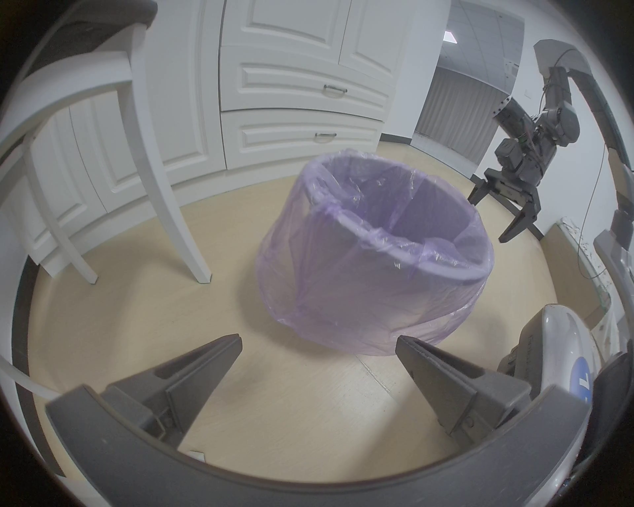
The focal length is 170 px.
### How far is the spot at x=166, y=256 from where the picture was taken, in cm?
33.8 centimeters.

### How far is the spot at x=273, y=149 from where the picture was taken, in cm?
53.2 centimeters.

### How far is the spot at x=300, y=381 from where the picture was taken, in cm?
23.3 centimeters.

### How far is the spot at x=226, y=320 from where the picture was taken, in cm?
27.7 centimeters.

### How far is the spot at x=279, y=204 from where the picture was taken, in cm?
52.9 centimeters.

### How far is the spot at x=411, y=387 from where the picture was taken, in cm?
23.6 centimeters.

